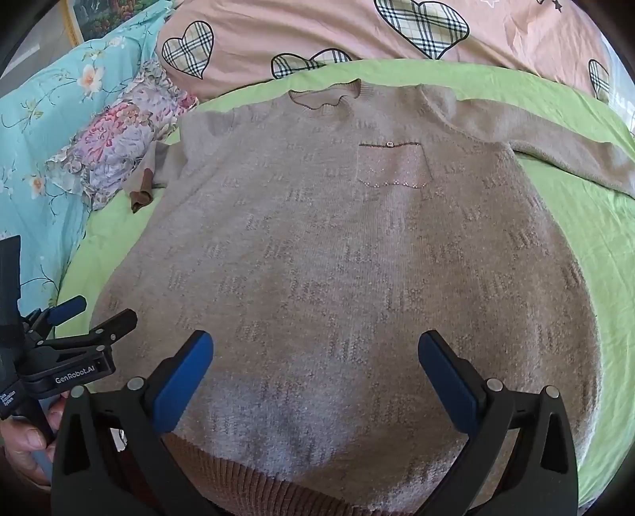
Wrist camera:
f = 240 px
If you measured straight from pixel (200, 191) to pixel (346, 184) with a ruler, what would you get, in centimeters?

18.6 centimeters

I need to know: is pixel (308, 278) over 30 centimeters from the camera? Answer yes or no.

No

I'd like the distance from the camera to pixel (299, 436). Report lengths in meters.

0.111 meters

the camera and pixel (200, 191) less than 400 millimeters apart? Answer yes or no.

Yes

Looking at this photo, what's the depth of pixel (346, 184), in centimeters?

22.7 centimeters

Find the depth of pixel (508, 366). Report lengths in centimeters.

8.7 centimeters

